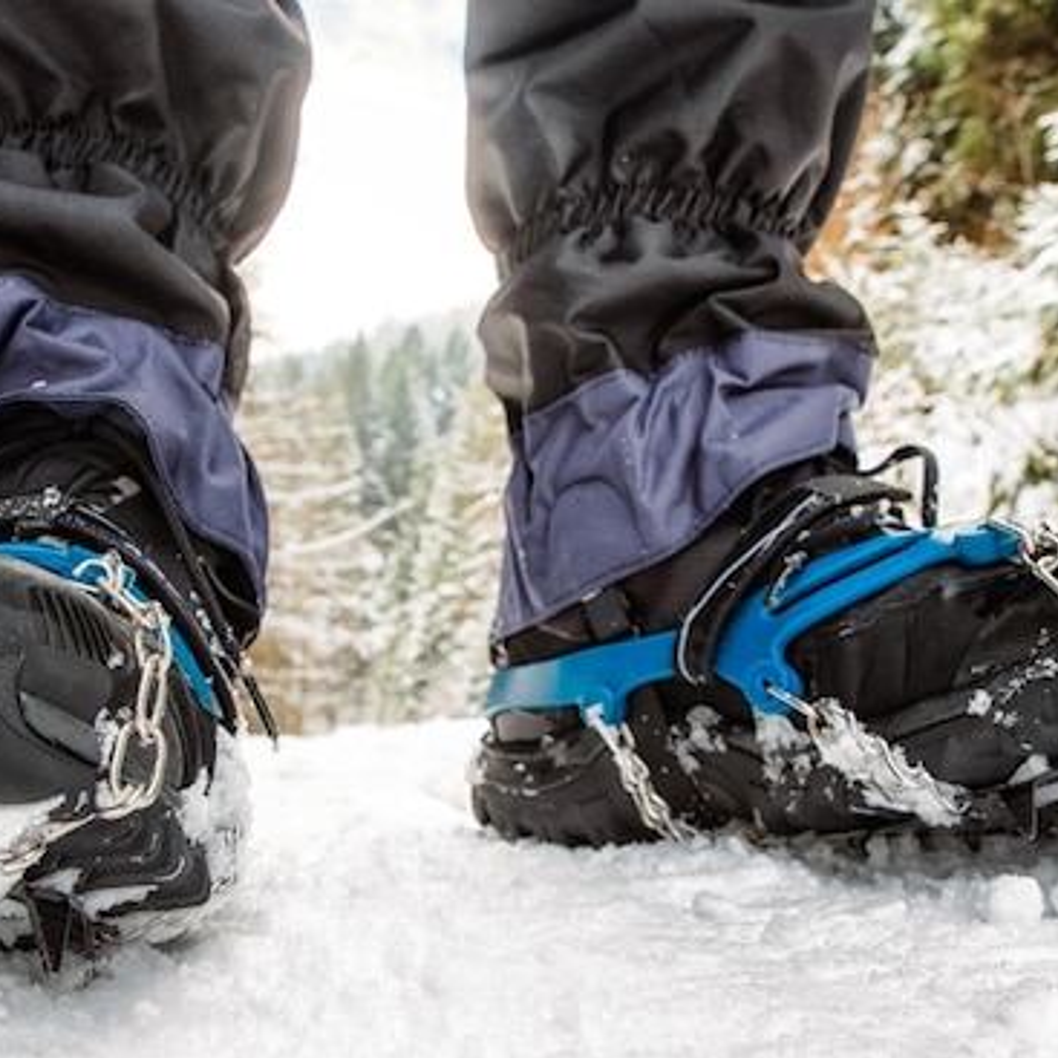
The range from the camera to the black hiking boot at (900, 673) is 400 millimeters.
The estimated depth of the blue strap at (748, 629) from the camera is 440 millimeters.
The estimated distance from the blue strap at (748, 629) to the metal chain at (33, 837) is 249 millimeters.
